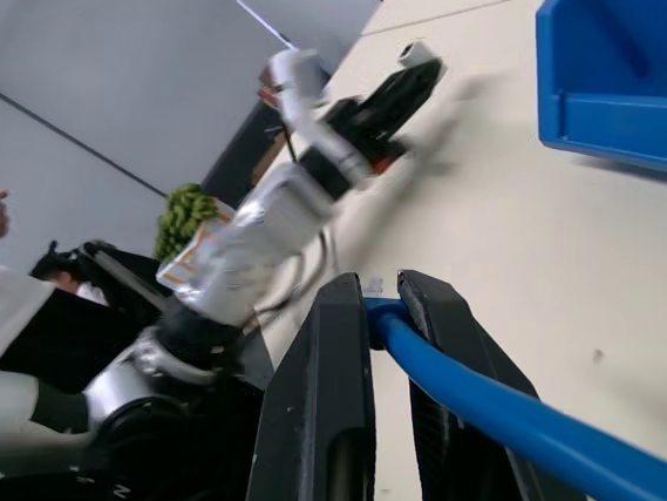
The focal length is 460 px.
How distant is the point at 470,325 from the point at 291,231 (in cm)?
27.4

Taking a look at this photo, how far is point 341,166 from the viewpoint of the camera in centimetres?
33.2

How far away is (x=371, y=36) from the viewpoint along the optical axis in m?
0.651

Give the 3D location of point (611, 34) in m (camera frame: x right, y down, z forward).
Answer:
(0.133, -0.103, 0.217)

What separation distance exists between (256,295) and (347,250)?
8.9cm

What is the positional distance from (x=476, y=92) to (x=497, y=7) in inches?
3.90

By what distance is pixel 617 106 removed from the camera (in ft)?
0.628

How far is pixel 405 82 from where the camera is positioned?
33.8cm

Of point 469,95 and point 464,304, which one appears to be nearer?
point 464,304

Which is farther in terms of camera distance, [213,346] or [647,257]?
[213,346]

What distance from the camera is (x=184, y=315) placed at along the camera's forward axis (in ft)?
1.120

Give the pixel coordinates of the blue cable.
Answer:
(494, 417)

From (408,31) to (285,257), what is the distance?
0.355m

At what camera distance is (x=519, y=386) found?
0.213 feet

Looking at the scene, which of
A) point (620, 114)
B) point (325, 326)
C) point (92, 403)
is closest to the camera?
point (325, 326)

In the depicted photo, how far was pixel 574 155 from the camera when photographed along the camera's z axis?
0.837 feet

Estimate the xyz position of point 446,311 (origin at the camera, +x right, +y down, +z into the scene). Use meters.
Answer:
(0.018, 0.010, 0.076)

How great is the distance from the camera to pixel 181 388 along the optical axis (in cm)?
34.7
